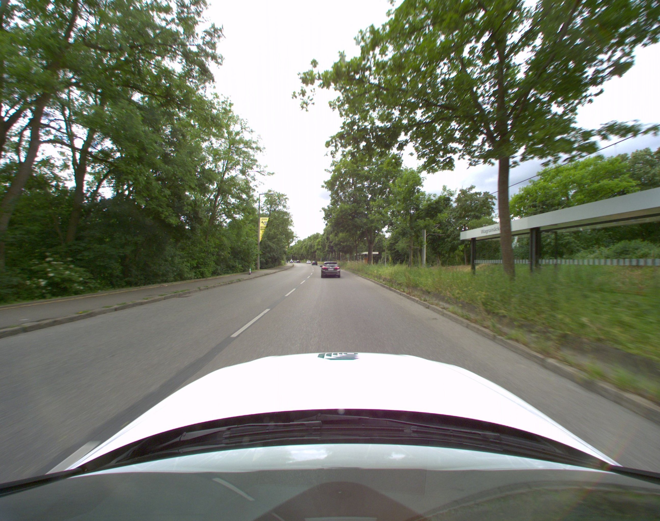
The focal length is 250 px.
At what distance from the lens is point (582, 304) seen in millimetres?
3934

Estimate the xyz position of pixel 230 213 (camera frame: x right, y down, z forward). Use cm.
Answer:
(-974, -419, 2297)

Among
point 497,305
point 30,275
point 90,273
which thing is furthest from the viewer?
point 90,273

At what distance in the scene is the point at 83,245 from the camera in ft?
34.7

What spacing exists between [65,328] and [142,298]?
368cm

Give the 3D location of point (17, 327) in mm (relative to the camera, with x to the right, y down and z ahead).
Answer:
(-7104, 1510, 5540)

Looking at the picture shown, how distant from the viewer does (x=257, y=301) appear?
31.5 feet

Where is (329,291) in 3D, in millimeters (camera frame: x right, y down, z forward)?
(-282, 1611, 12370)

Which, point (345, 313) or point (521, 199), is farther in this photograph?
point (521, 199)

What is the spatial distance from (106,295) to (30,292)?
2.04 metres

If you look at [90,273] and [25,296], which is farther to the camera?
[90,273]

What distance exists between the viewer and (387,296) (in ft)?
34.1

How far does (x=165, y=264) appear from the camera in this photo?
1479cm

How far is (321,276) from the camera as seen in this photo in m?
25.2

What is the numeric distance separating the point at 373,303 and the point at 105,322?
7.79 metres

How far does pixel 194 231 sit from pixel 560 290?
50.3ft

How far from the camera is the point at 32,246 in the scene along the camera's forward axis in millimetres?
11183

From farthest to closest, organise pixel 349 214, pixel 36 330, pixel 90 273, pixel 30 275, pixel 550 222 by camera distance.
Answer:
pixel 349 214 → pixel 90 273 → pixel 30 275 → pixel 550 222 → pixel 36 330

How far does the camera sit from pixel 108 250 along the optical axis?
11.0 metres

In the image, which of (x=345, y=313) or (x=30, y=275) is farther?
(x=30, y=275)

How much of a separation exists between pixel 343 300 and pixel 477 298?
4915 mm

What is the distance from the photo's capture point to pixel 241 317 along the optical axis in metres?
6.81

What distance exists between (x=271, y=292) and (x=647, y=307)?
11410 mm
